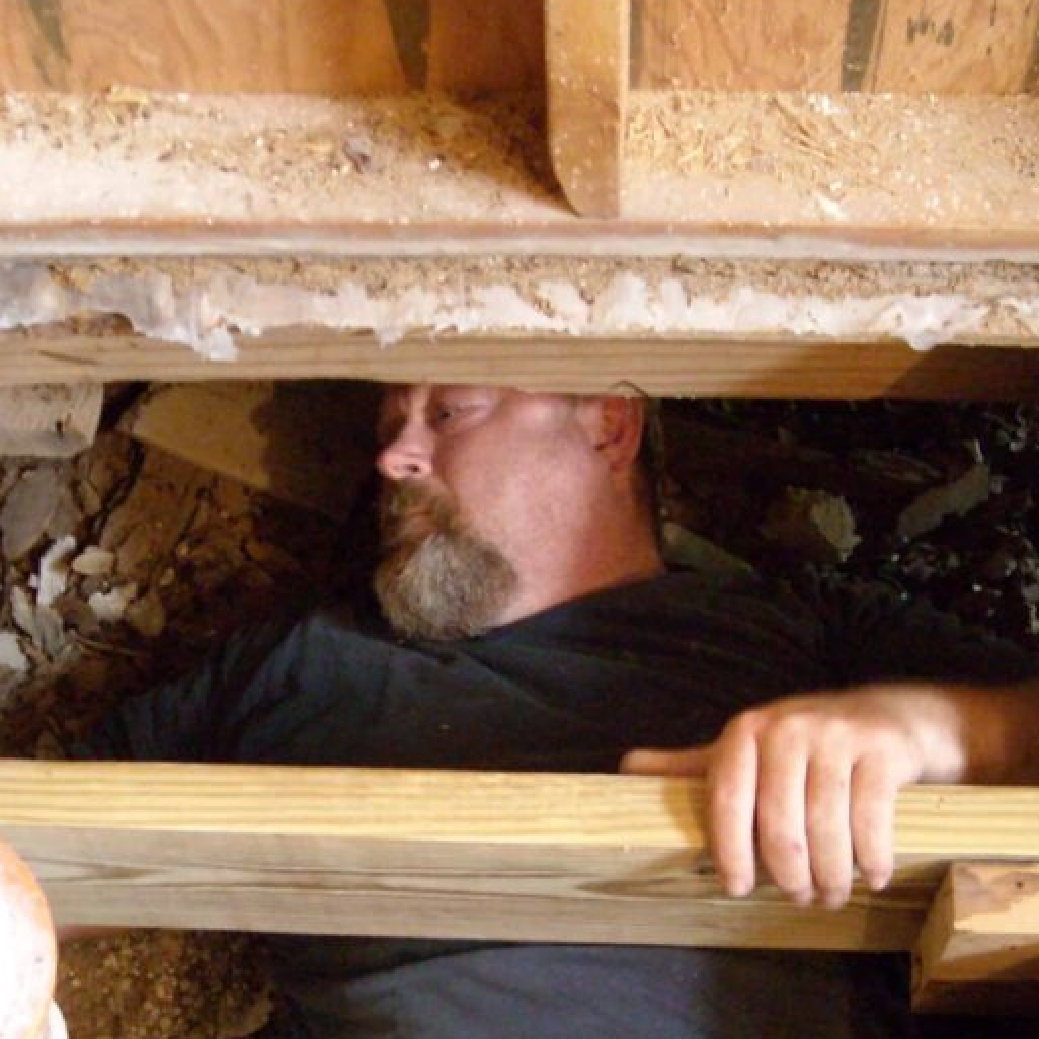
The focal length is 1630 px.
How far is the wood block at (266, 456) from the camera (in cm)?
200.8
